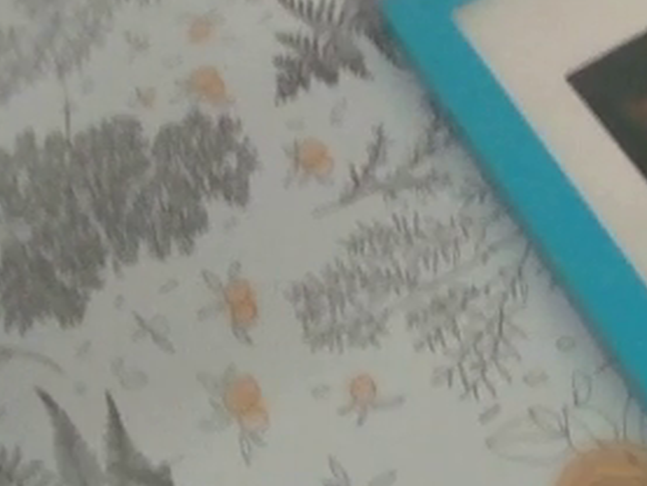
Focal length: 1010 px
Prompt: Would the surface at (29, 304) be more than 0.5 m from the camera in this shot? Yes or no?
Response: No.

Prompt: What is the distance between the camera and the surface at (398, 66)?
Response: 0.397 m.

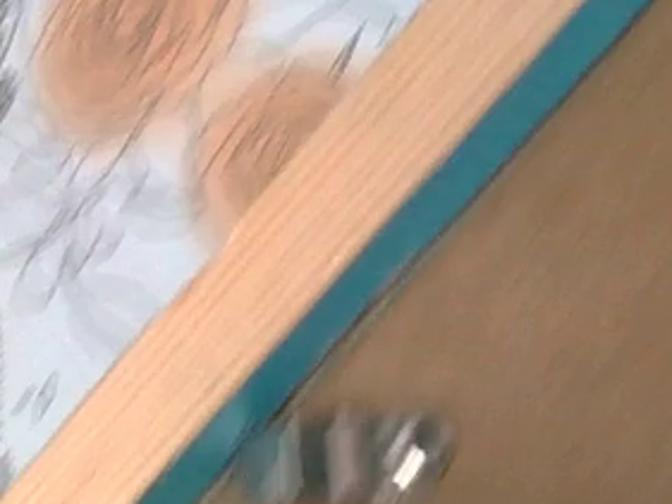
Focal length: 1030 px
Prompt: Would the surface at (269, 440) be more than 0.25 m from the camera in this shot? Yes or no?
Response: No.

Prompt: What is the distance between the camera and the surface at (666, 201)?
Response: 0.096 m.

